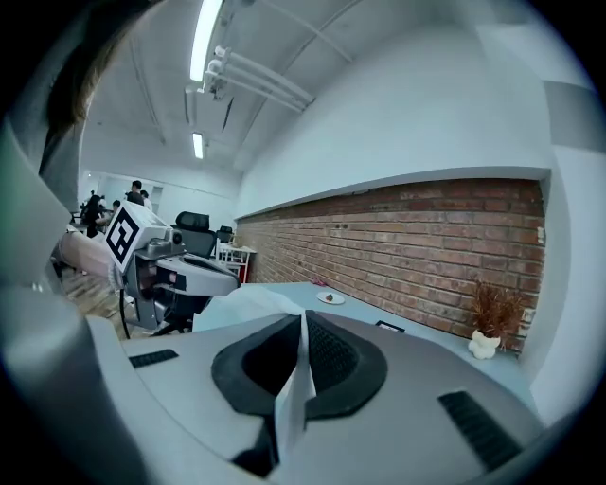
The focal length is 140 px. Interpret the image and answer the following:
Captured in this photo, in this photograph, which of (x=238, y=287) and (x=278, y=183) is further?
(x=278, y=183)

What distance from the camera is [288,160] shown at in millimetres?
1582

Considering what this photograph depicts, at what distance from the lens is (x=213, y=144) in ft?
9.680

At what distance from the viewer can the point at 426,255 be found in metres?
0.545

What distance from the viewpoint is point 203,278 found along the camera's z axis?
0.476 feet

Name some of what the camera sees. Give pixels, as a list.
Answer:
- tissue (244,304)

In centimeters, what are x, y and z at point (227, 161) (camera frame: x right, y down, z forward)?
(-244.5, -251.1, 381.6)

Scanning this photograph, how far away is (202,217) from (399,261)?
5.391ft

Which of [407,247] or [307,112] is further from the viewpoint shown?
[307,112]

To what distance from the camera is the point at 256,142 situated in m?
2.786

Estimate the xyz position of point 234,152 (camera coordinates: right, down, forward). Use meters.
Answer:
(-1.977, -2.455, 3.350)

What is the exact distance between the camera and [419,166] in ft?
1.592

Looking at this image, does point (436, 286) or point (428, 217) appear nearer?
point (436, 286)

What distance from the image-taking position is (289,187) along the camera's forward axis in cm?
143.9

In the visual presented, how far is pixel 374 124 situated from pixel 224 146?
3906 millimetres

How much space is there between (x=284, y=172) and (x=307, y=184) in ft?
1.984

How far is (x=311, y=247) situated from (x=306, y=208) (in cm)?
40.6

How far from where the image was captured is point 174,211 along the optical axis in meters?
3.368
